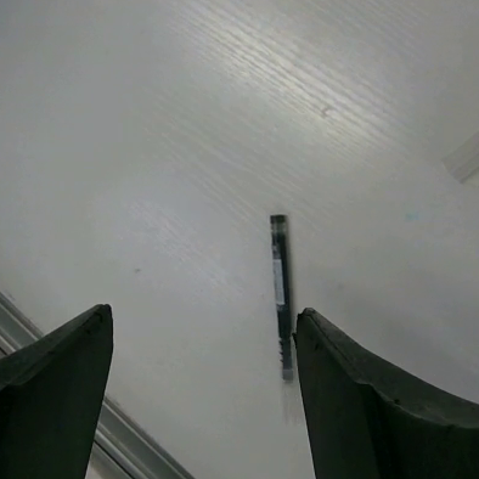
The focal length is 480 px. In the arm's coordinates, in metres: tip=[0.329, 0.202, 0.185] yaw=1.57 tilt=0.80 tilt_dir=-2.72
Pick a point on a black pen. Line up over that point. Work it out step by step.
Black pen: at (279, 227)
Spot straight below the gripper: (318, 248)
Error right in the image ≈ -0.025 m
Error up in the image ≈ 0.012 m
Image right, in the arm's axes = (cos(yaw), sin(yaw)) = (cos(1.57), sin(1.57)) = (0.001, 1.000)
Image up, in the arm's axes = (-sin(yaw), cos(yaw)) = (-1.000, 0.001)
Move = error right × image right + error up × image up = -0.025 × (0.001, 1.000) + 0.012 × (-1.000, 0.001) = (-0.012, -0.025) m
New position = tip + move = (0.329, 0.202) + (-0.012, -0.025) = (0.317, 0.177) m
Length of the move = √((-0.012)² + (-0.025)²) = 0.028 m
Lined up before the move (within 0.02 m)? 0.028 ≥ 0.02, so no
